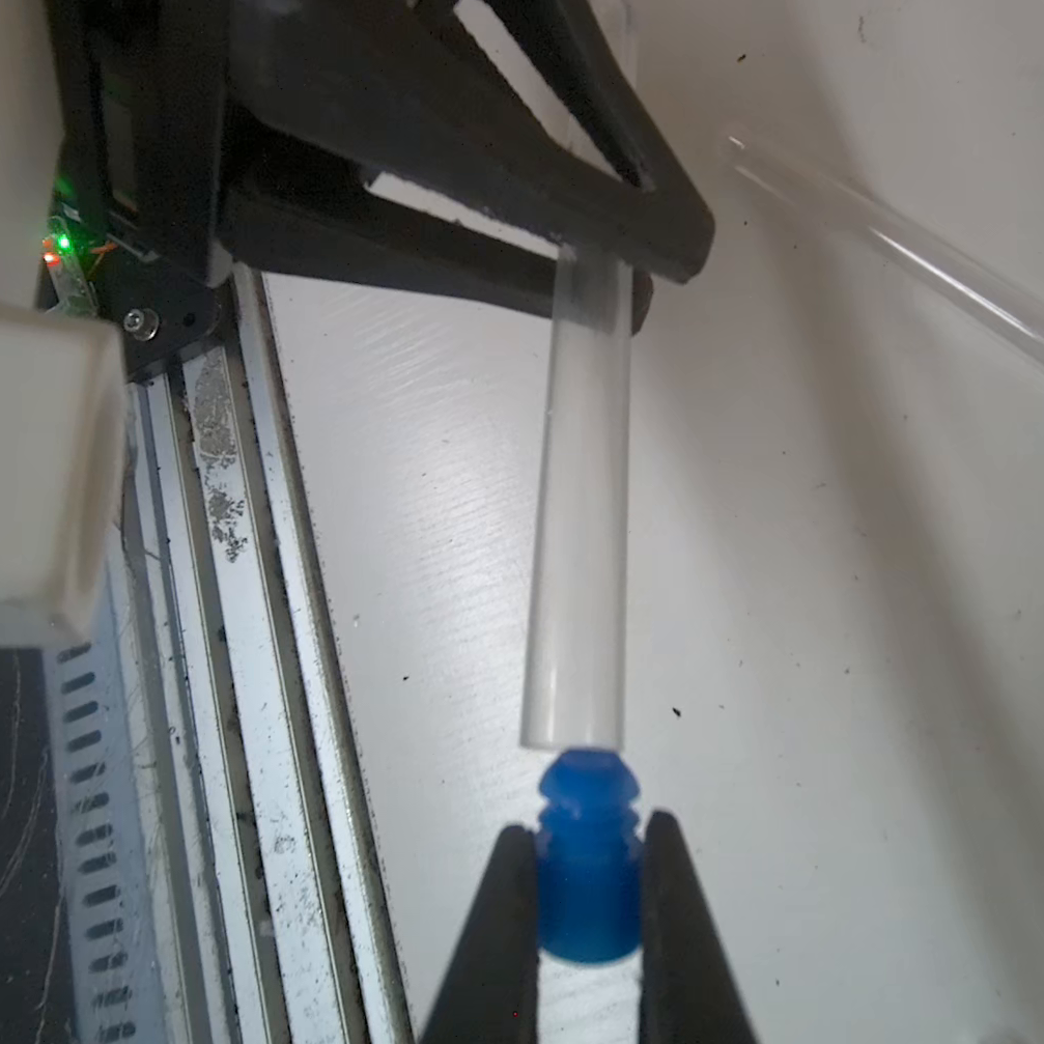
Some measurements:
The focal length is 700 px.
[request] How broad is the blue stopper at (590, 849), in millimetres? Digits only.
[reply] 13
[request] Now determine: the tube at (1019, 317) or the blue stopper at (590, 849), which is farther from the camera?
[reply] tube
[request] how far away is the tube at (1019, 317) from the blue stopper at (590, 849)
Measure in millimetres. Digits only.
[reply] 214
